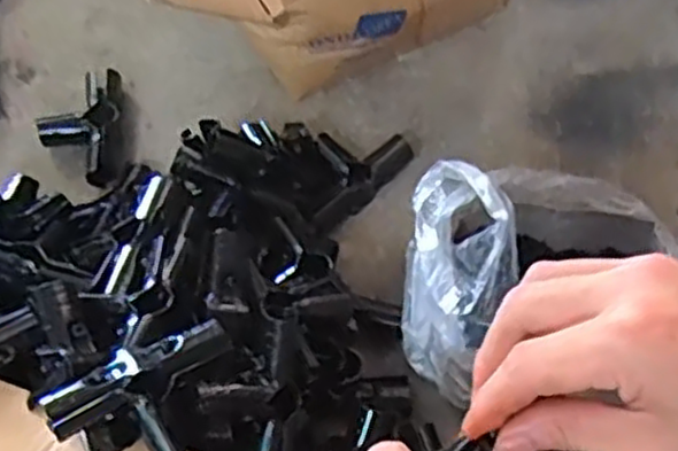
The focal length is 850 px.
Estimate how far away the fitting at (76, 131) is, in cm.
88.7
